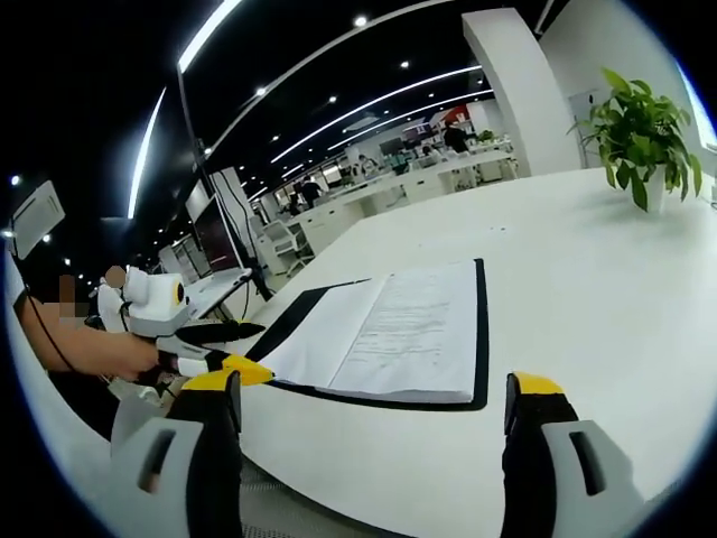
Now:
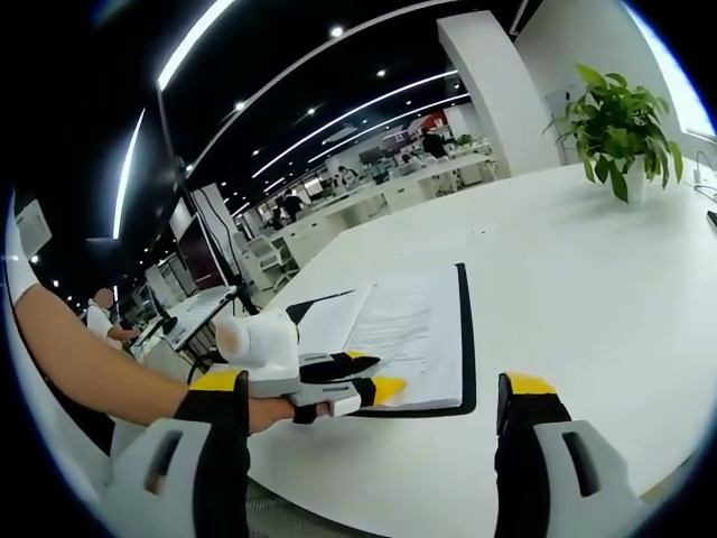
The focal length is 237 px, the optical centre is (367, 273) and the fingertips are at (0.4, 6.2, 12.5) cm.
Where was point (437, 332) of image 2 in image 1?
[453, 326]
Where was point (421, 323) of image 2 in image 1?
[437, 316]
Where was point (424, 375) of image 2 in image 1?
[437, 367]
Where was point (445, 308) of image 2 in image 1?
[462, 303]
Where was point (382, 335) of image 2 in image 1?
[398, 324]
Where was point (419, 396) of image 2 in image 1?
[431, 388]
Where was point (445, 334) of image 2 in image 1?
[460, 328]
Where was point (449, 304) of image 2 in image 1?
[466, 298]
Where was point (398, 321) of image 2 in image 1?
[414, 311]
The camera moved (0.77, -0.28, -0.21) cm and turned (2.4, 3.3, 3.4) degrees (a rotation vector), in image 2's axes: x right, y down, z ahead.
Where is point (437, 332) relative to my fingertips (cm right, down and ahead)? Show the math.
Match in image 1: (453, 326)
Lens distortion: small
With the camera's turn undone = (453, 326) rotated by (-2.4, -3.3, -3.4) degrees = (442, 331)
Parallax in x = 442 - 437 = 5 px, too small to triangulate
Depth ≈ 31.0 cm
Right of the camera ≈ 9.6 cm
Down from the camera ≈ 8.1 cm
Offset = (right, down, depth) - fingertips = (9.6, 8.1, 31.0) - (0.4, 6.2, 12.5) = (9.2, 1.9, 18.5) cm
Would closing now pinch that exact spot? no
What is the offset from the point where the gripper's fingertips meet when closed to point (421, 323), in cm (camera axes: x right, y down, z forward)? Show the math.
Match in image 1: (437, 316)
Lens distortion: small
With the camera's turn undone = (437, 316) rotated by (-2.4, -3.3, -3.4) degrees = (426, 322)
Parallax in x = 426 - 421 = 5 px, too small to triangulate
Depth ≈ 34.3 cm
Right of the camera ≈ 8.1 cm
Down from the camera ≈ 7.4 cm
Offset = (right, down, depth) - fingertips = (8.1, 7.4, 34.3) - (0.4, 6.2, 12.5) = (7.7, 1.2, 21.8) cm
Would closing now pinch that exact spot? no
